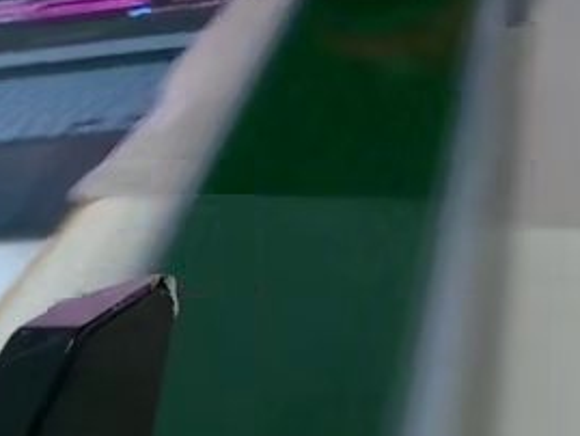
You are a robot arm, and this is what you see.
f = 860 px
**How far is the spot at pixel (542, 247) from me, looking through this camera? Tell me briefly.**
About 301 millimetres.

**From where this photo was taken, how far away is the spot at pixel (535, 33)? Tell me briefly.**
Depth: 440 millimetres.

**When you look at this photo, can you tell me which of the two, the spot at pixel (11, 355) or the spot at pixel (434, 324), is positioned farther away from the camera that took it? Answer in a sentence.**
The spot at pixel (434, 324) is deeper.

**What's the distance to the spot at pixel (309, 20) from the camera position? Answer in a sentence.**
The depth is 356 millimetres.

